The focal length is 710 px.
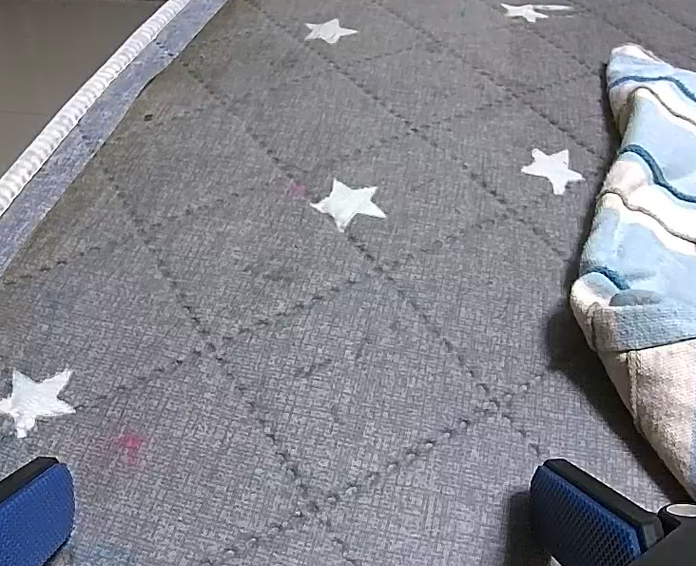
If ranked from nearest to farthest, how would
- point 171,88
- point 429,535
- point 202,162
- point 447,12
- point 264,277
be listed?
point 429,535 → point 264,277 → point 202,162 → point 171,88 → point 447,12

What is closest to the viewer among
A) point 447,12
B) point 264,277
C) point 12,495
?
point 12,495

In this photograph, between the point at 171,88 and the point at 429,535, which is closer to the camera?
the point at 429,535

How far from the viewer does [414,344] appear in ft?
0.613

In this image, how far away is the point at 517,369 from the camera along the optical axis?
18.3cm

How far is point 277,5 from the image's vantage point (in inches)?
13.19

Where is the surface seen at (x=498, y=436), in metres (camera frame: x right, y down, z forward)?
(0.037, 0.037, 0.168)

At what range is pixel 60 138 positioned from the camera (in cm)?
24.7

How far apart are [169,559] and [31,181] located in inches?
5.84

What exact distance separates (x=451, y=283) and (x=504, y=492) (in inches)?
2.64

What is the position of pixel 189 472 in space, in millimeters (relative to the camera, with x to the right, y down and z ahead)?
(-36, 43, 156)

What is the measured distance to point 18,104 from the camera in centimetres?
148.2

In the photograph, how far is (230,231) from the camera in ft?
0.703

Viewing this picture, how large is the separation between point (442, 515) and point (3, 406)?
112mm

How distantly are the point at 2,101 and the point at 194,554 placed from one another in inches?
64.33

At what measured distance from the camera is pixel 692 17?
1.231 ft

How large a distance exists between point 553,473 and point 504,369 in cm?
4.7

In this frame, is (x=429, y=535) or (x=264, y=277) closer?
(x=429, y=535)

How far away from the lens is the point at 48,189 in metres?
0.226

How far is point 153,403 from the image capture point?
169mm

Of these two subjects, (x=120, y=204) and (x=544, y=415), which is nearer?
(x=544, y=415)

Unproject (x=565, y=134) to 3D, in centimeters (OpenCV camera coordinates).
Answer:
(8.5, -5.8, 26.4)

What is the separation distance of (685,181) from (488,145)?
73 mm
